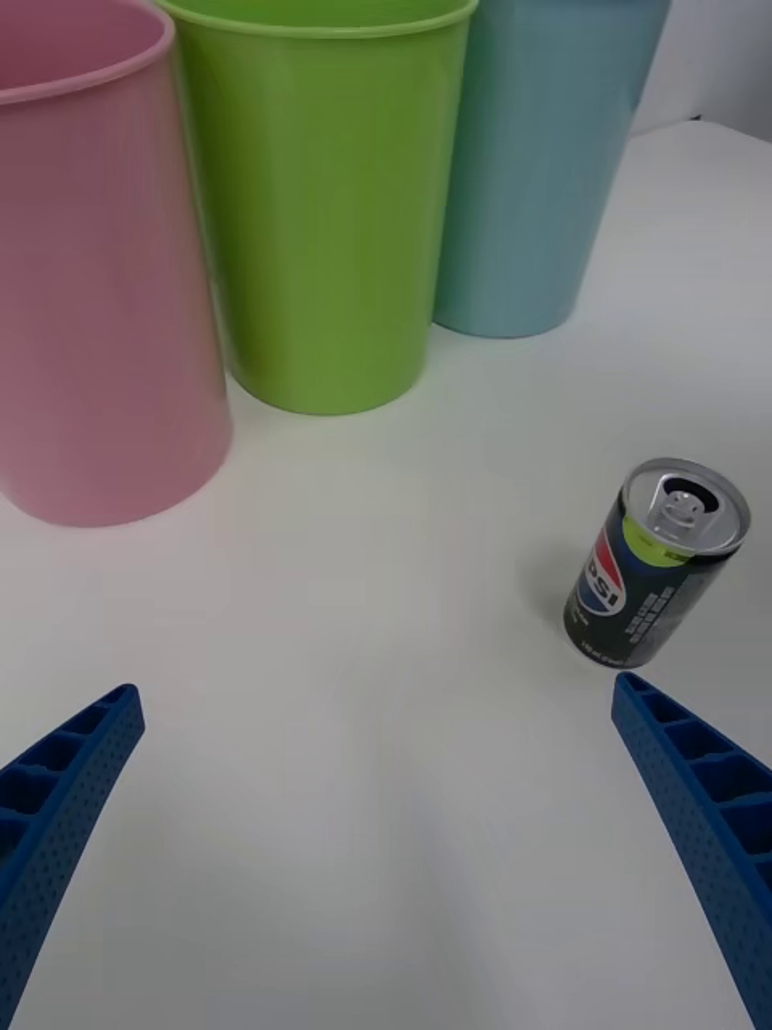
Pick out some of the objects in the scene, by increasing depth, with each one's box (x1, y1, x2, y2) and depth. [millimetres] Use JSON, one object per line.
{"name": "black pepsi can", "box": [565, 459, 751, 670], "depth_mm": 253}
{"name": "green plastic bin", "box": [161, 0, 476, 414], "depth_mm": 298}
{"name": "pink plastic bin", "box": [0, 0, 232, 526], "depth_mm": 314}
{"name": "blue plastic bin", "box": [434, 0, 669, 338], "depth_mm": 367}

